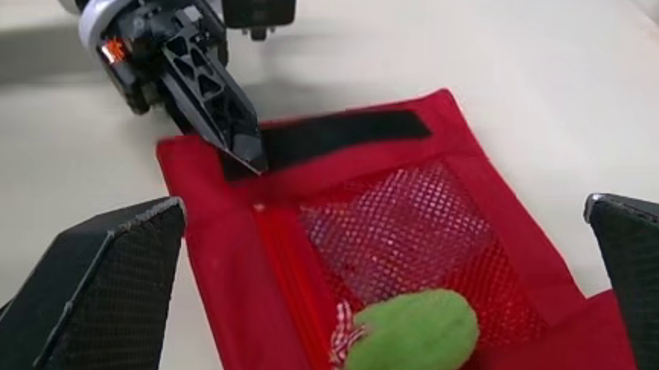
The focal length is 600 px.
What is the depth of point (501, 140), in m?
0.382
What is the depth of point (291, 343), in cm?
25.4
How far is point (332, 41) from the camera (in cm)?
42.5
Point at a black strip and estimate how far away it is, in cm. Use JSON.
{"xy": [299, 142], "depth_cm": 33.4}
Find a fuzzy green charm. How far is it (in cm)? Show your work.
Position in the image: (420, 335)
Edge pixels: (346, 359), (477, 323)
Size in pixels = sqrt((477 - 346)^2 + (359 - 323)^2) = 136 px
True size: about 5.3 cm
Distance from the camera = focal length * true size / size in pixels = 600 * 5.3 / 136 = 23.4 cm
